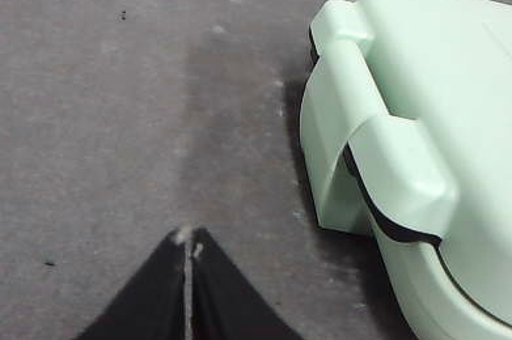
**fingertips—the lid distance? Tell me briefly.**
Measured from the fingertips, the lid is 0.226 m away.

